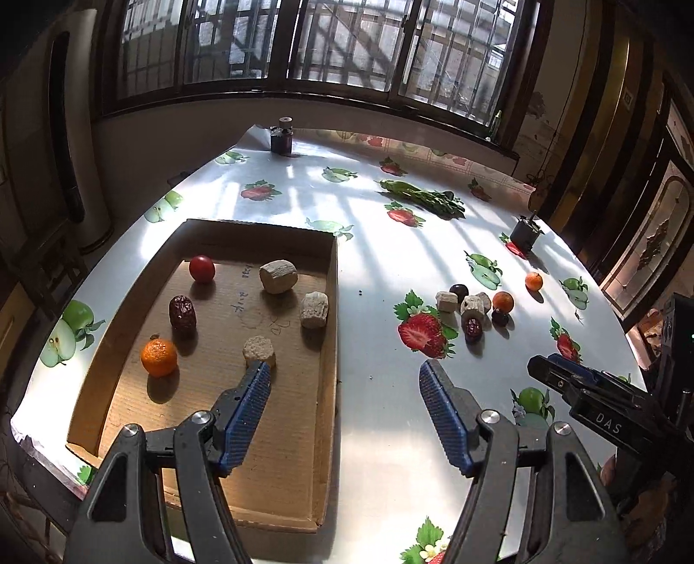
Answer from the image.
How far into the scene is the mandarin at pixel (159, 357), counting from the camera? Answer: 0.177 meters
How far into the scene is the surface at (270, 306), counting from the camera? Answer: 0.268 meters
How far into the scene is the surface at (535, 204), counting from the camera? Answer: 1.288 meters
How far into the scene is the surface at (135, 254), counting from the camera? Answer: 0.273 meters
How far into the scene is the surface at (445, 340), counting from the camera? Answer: 0.282 meters
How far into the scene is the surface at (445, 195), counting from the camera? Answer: 0.526 meters
